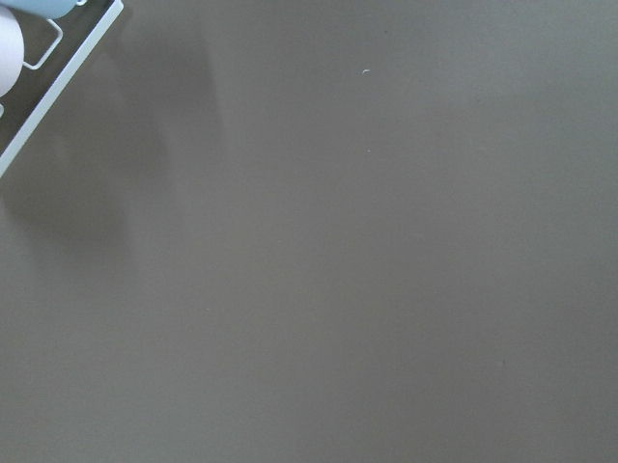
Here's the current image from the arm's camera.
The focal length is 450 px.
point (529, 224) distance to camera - 36 centimetres.
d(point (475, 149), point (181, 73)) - 25 centimetres.
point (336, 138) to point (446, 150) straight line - 9 centimetres.
